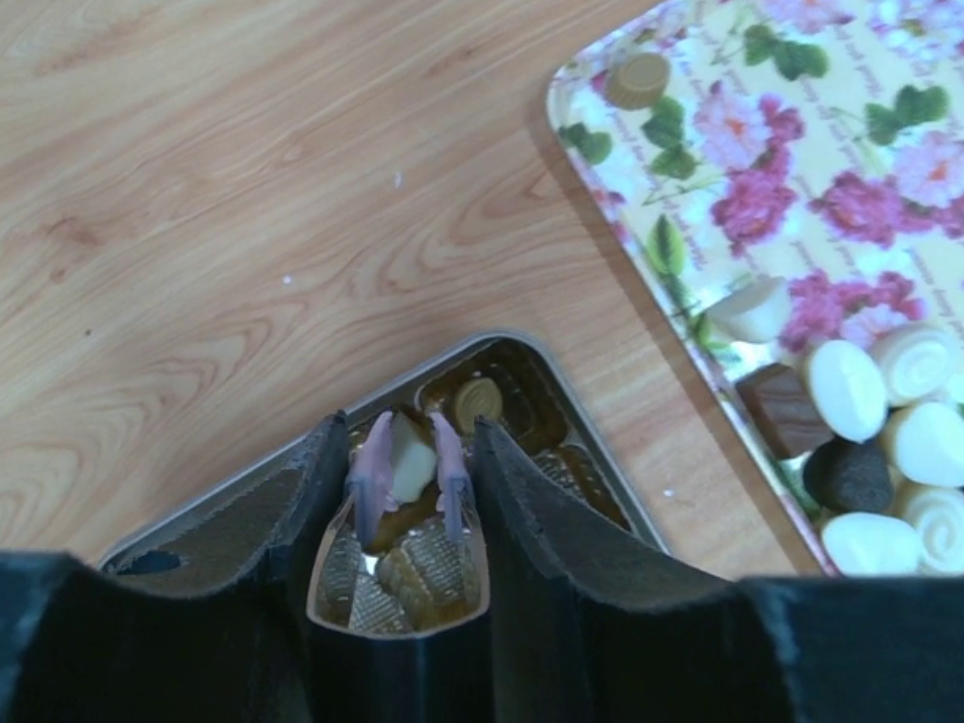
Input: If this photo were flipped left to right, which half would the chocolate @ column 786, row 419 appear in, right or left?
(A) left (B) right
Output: (A)
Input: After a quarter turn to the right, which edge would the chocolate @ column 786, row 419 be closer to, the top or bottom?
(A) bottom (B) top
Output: (A)
